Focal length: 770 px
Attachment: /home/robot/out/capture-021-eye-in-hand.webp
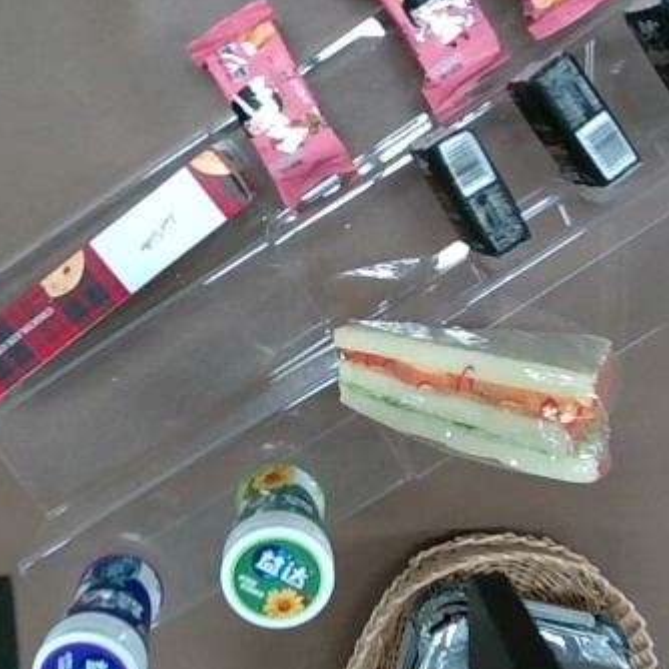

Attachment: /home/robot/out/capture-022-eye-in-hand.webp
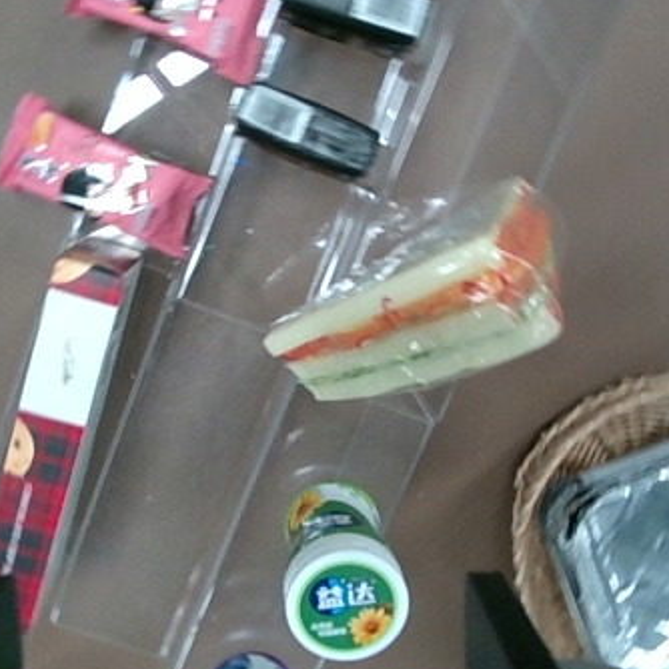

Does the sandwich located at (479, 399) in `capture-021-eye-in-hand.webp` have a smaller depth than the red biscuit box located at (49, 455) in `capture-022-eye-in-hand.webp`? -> yes
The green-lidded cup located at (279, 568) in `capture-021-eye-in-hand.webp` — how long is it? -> 8.9 cm
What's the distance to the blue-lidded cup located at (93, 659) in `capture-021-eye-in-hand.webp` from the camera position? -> 37.6 cm
